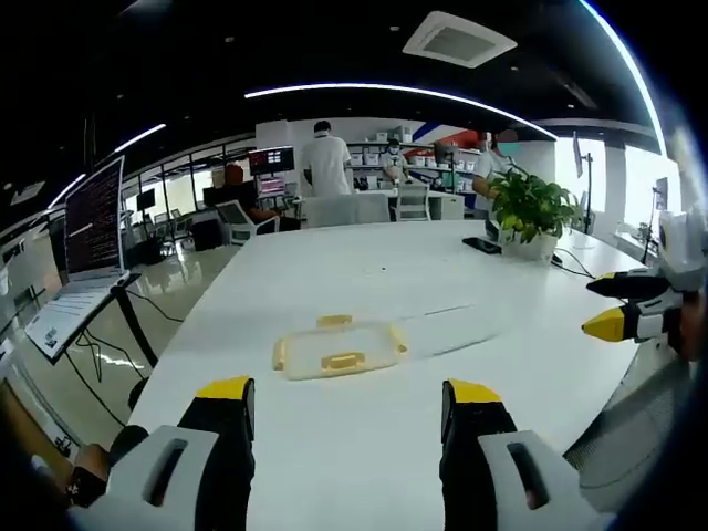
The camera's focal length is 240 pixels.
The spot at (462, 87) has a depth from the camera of 2929 mm.
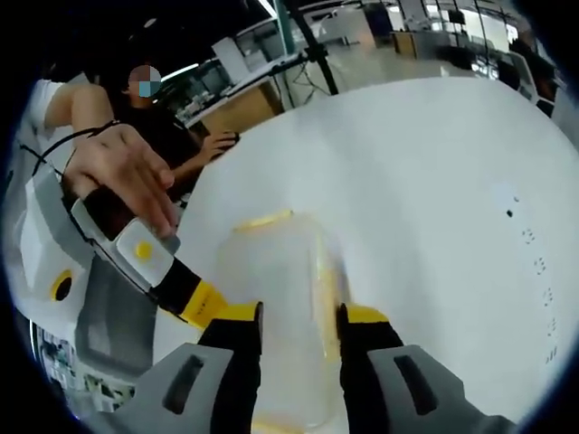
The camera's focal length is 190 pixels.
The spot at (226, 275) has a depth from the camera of 245 mm.
